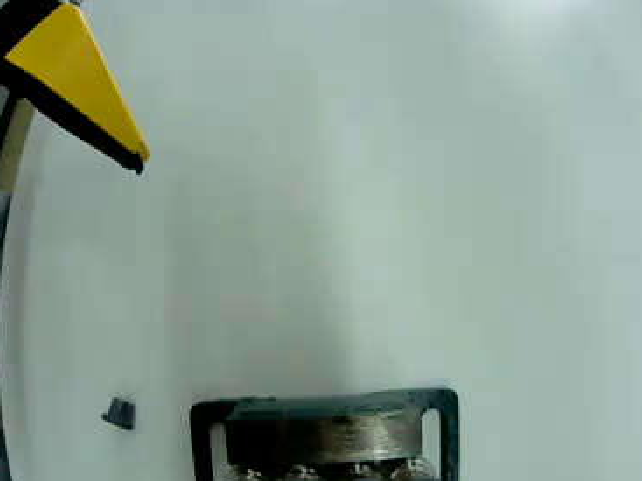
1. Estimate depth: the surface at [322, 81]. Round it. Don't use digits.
twenty-three centimetres
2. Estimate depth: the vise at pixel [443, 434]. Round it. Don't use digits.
sixteen centimetres
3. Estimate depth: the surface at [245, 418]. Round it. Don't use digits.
thirteen centimetres
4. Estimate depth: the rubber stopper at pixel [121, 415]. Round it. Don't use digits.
sixteen centimetres
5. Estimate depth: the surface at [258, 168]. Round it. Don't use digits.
twenty-one centimetres
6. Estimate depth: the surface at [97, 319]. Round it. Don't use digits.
eighteen centimetres
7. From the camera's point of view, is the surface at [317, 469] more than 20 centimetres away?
no
